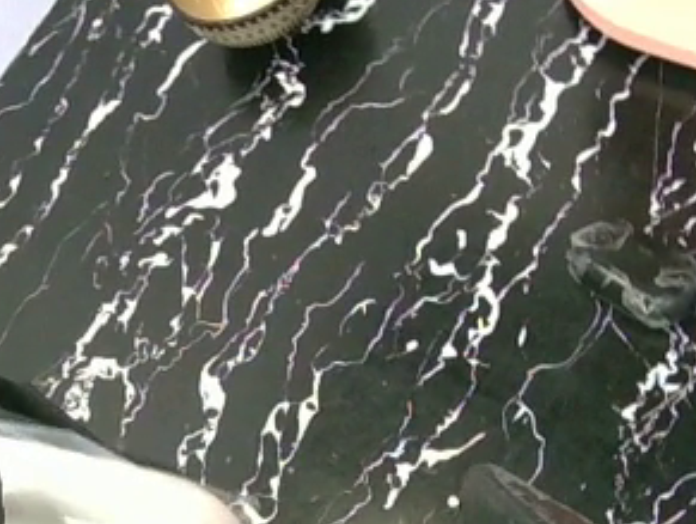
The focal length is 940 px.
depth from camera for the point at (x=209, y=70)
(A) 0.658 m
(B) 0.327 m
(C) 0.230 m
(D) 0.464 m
(A) 0.658 m
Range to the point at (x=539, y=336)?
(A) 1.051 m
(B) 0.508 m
(B) 0.508 m
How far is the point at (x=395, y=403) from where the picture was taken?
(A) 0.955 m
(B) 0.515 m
(B) 0.515 m
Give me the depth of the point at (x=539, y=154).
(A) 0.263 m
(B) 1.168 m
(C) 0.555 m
(C) 0.555 m
